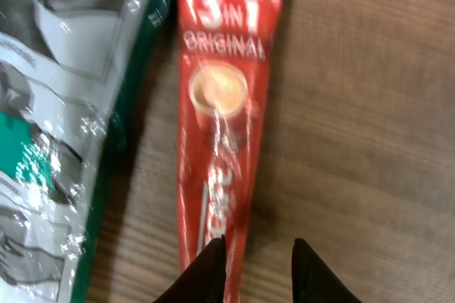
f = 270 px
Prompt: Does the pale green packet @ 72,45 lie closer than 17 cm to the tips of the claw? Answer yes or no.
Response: Yes

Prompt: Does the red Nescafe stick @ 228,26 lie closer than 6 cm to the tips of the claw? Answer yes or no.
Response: No

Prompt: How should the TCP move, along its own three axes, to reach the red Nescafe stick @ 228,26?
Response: 0.9 cm left, 7.1 cm up, 2.1 cm forward

